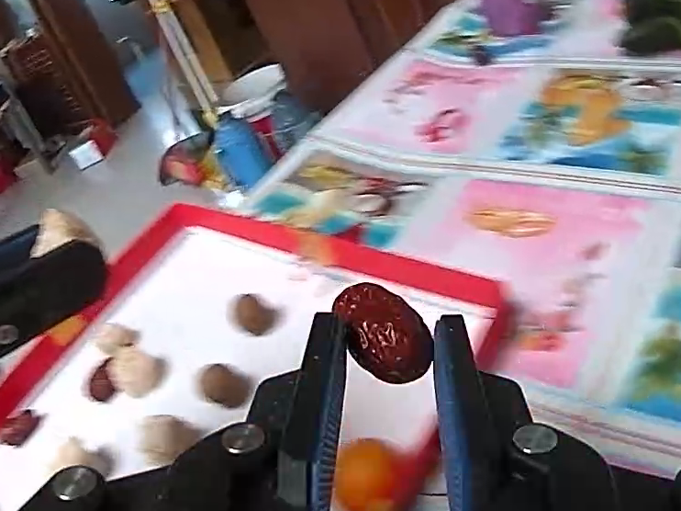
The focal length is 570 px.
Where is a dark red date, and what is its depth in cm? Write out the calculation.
Pixel: (392, 343)
Endpoints: (341, 292), (423, 373)
Size in pixels = sqrt((423 - 341)^2 + (373 - 292)^2) = 115 px
True size: about 2.6 cm
Distance = focal length * true size / size in pixels = 570 * 2.6 / 115 = 12.9 cm
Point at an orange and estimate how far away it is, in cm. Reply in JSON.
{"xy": [366, 471], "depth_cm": 18.9}
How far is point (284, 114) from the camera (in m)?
1.70
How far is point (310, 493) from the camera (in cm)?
7.1
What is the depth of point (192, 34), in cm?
206.8
